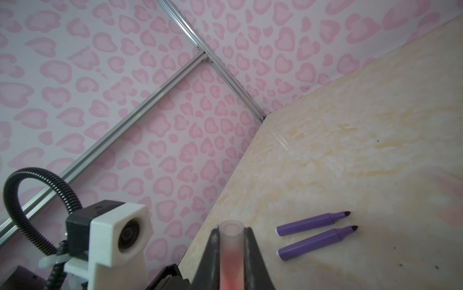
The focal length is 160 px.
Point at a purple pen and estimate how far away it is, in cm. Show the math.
Pixel: (320, 221)
Opposite edges: (276, 231), (350, 213)
Size in the image = √((350 - 276)² + (231 - 213)²) = 76 px
Physical size ≈ 11.8 cm
Distance from the camera = focal length × physical size / size in the image = 160 × 11.8 / 76 = 24.8 cm
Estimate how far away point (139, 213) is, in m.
0.12
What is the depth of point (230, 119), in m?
0.78
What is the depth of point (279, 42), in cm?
56.4
